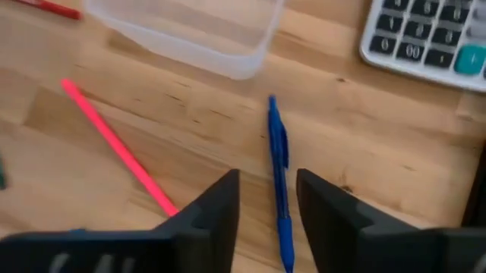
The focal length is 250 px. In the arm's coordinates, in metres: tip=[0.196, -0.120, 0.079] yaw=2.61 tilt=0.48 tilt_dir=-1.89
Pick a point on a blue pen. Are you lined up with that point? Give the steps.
Blue pen: pixel (280, 180)
Spot straight below the gripper: (273, 171)
Error right in the image ≈ 0.005 m
Error up in the image ≈ -0.007 m
Image right, in the arm's axes = (cos(yaw), sin(yaw)) = (cos(2.61), sin(2.61)) = (-0.862, 0.507)
Image up, in the arm's axes = (-sin(yaw), cos(yaw)) = (-0.507, -0.862)
Move = error right × image right + error up × image up = 0.005 × (-0.862, 0.507) + (-0.007) × (-0.507, -0.862) = (-0.001, 0.009) m
Target = tip + move = (0.196, -0.120) + (-0.001, 0.009) = (0.195, -0.111) m
Distance to move = √((-0.001)² + 0.009²) = 0.009 m
Lined up (within 0.02 m)? 0.009 < 0.02, so yes
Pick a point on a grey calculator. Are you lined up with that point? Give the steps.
Grey calculator: pixel (425, 34)
Spot straight below the gripper: (273, 171)
Error right in the image ≈ 0.122 m
Error up in the image ≈ 0.109 m
Image right, in the arm's axes = (cos(yaw), sin(yaw)) = (cos(2.61), sin(2.61)) = (-0.862, 0.507)
Image up, in the arm's axes = (-sin(yaw), cos(yaw)) = (-0.507, -0.862)
Move = error right × image right + error up × image up = 0.122 × (-0.862, 0.507) + 0.109 × (-0.507, -0.862) = (-0.160, -0.032) m
Target = tip + move = (0.196, -0.120) + (-0.160, -0.032) = (0.036, -0.152) m
Distance to move = √((-0.160)² + (-0.032)²) = 0.163 m
Lined up (within 0.02 m)? 0.163 ≥ 0.02, so no
